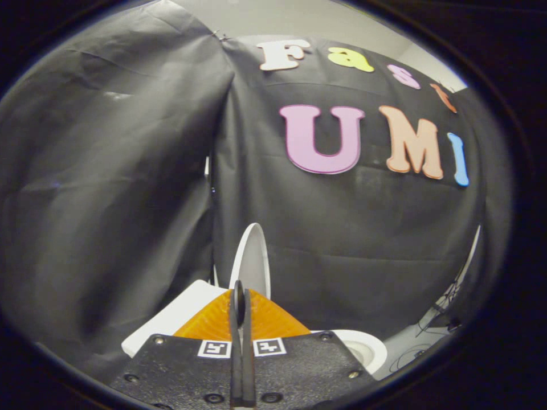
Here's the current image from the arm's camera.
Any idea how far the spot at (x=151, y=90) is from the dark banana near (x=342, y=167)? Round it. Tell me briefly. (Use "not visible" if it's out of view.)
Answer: not visible
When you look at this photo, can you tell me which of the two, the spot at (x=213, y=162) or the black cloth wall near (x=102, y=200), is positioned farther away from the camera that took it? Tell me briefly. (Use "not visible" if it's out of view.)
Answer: The spot at (x=213, y=162), it's more distant.
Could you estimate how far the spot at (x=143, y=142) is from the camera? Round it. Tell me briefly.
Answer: The spot at (x=143, y=142) sits about 30 centimeters away.
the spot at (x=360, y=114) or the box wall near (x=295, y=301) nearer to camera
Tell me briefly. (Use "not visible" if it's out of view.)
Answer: not visible
